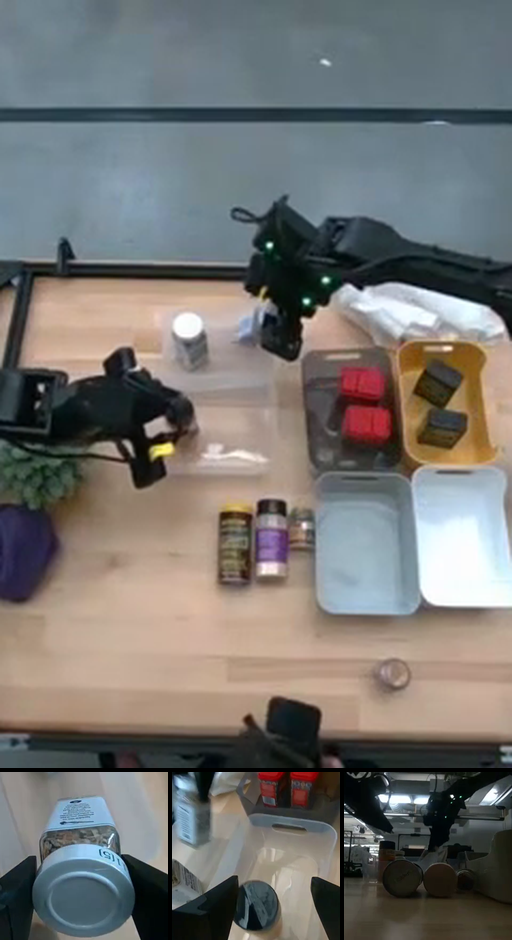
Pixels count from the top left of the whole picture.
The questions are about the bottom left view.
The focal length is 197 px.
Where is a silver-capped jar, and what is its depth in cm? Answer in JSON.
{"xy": [79, 839], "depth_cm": 9.4}
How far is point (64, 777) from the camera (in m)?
0.243
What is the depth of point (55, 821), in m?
0.109
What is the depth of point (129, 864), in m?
0.092
